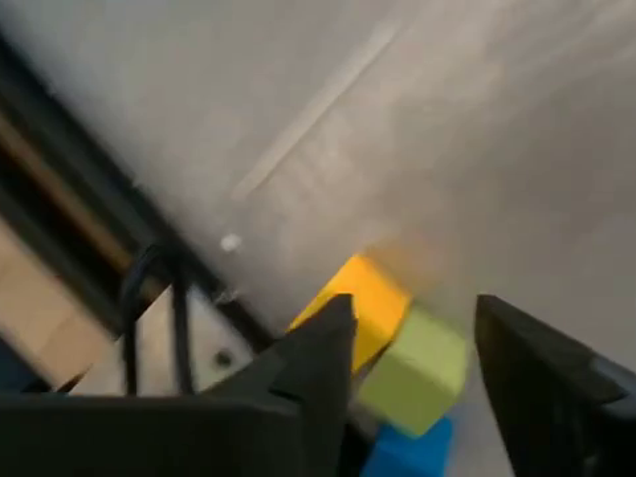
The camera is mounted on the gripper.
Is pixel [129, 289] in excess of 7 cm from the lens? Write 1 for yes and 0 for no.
1
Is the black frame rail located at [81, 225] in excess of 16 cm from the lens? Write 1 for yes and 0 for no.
1
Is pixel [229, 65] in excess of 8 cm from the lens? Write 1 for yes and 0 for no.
1
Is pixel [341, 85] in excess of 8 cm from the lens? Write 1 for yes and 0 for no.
1
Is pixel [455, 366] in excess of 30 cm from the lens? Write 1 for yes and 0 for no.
0
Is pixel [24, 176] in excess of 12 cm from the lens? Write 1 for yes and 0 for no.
1
